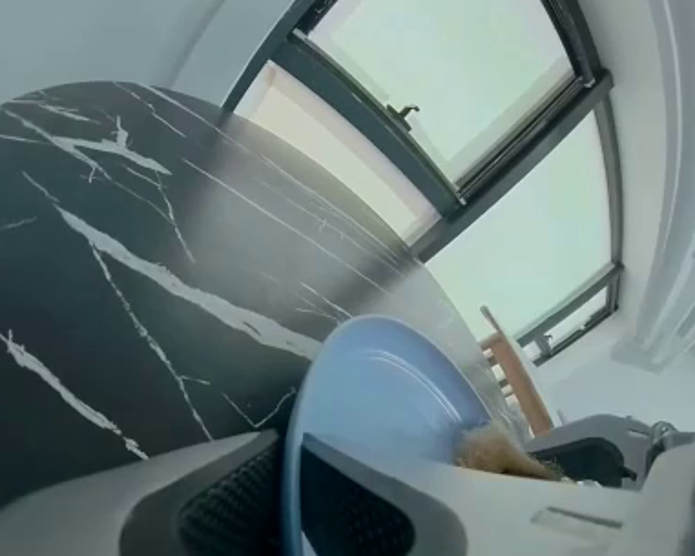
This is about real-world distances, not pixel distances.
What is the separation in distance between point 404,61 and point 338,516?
1040 mm

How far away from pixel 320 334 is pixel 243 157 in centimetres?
25.2

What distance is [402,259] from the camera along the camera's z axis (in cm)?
55.0

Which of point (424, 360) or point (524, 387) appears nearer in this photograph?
point (424, 360)

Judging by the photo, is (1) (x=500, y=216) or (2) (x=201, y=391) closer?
(2) (x=201, y=391)

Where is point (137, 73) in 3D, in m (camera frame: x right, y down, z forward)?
(-0.340, -0.374, 0.335)

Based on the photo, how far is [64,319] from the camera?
67 mm

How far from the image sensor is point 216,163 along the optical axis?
0.249 metres

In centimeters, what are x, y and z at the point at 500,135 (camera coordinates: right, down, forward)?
(62.0, -55.9, 101.6)

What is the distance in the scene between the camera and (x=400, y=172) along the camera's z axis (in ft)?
3.183

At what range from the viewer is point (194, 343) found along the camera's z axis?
0.107 m

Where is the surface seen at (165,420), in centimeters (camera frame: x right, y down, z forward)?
(-6.3, 5.1, 7.6)

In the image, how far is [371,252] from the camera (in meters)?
0.421

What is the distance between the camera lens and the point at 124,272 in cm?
10.1

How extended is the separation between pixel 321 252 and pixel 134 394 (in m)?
0.226

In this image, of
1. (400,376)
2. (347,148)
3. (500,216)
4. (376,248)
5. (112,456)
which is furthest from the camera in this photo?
(500,216)

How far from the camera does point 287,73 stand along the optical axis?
67.6 cm

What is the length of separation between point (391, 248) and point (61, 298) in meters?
0.512

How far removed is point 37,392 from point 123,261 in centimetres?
7.3

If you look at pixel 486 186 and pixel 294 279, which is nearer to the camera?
pixel 294 279

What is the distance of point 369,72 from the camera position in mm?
768

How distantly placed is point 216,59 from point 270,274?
1.471ft

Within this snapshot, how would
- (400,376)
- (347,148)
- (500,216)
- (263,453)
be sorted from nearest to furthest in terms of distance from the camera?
(263,453), (400,376), (347,148), (500,216)
